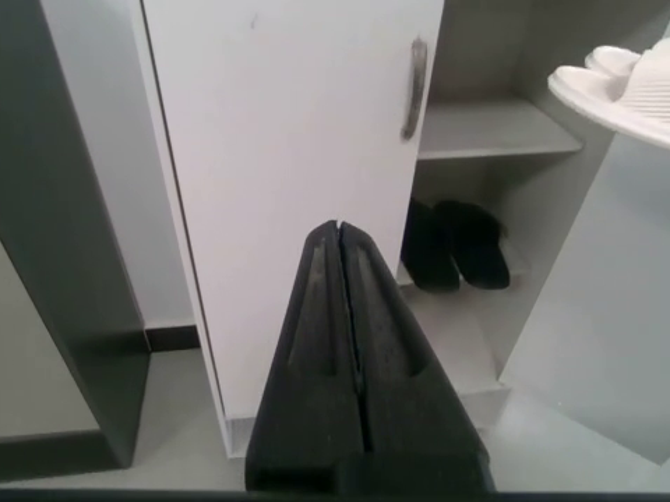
From this vantage point, how far off is the spot at (62,428)? I need it in centimeters.

Approximately 62.9 cm.

distance from the spot at (247,297) to the spot at (36,88)? I need it in centimeters.

Approximately 34.8 cm.

Is the spot at (186,181) in front of the spot at (247,297), as seen from the camera? Answer yes or no.

Yes.

Which one is closer to the lens, the spot at (36,88) or the spot at (571,374), in this image?

The spot at (36,88).

Estimate the depth separation of the spot at (489,106) relative to the spot at (311,45). I need it in centimeters.

Approximately 26.1 cm.

